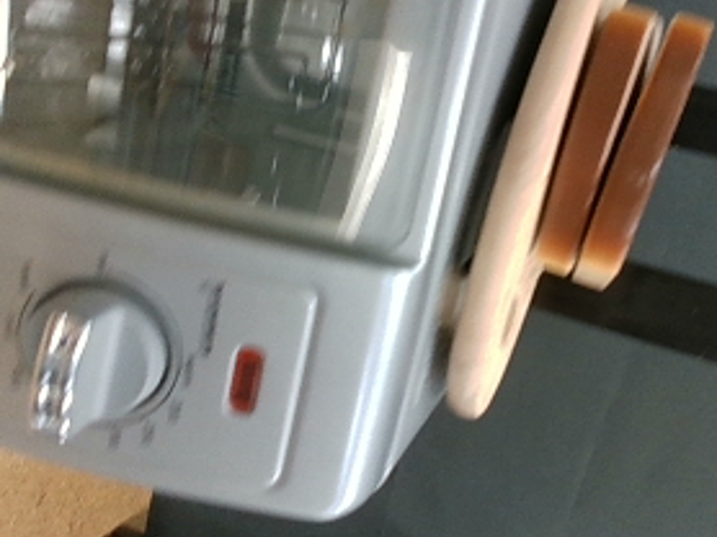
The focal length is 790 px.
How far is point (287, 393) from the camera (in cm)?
20.7
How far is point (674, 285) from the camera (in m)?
0.32
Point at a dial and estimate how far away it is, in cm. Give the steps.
Pixel: (94, 342)
Opposite edges: (88, 281), (103, 422)
Apparent span = √((103 − 88)² + (422 − 281)²) = 142 px
Real span ≈ 3.6 cm
Distance from the camera = focal length × real span ÷ apparent span = 790 × 3.6 ÷ 142 = 20.0 cm
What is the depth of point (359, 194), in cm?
20.0
